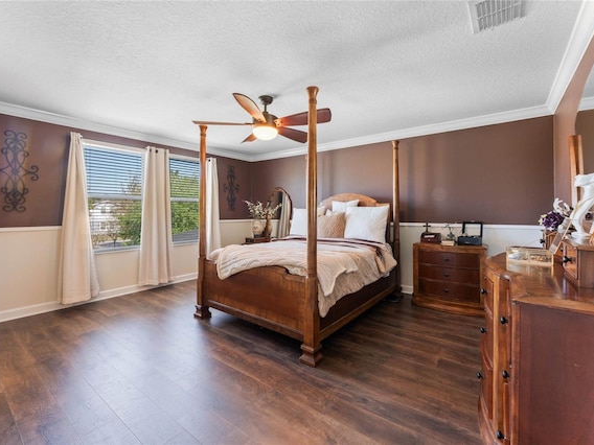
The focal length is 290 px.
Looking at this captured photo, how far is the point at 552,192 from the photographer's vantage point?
10.8 ft

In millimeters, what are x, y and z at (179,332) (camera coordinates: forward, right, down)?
(2814, -1153, 1077)

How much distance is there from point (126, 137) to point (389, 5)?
3.83 metres

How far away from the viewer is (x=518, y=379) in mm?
1170

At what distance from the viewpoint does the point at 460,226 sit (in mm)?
3804

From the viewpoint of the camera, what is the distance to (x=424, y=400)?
72.5 inches

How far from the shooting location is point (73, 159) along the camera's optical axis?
3509mm

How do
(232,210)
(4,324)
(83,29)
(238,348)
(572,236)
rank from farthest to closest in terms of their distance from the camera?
1. (232,210)
2. (4,324)
3. (238,348)
4. (83,29)
5. (572,236)

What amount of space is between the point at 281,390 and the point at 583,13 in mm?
2995

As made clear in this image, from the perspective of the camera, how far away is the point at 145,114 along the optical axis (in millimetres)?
3432

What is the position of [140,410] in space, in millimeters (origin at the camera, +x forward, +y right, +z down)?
(1749, -954, 1142)

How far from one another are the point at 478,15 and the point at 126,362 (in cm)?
345

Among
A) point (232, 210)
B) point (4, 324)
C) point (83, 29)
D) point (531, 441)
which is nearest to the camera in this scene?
point (531, 441)

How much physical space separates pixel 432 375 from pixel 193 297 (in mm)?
3000

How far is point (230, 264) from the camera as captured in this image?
9.44ft

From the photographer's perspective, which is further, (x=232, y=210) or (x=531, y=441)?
(x=232, y=210)

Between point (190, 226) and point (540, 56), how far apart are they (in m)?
4.79

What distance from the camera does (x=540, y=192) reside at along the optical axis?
3.36 metres

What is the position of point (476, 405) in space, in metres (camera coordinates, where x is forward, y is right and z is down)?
(1.79, 1.09, 1.12)

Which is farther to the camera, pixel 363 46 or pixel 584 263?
pixel 363 46

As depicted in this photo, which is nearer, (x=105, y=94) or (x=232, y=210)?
(x=105, y=94)

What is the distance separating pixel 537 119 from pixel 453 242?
1675 mm

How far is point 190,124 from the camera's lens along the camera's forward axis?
387cm
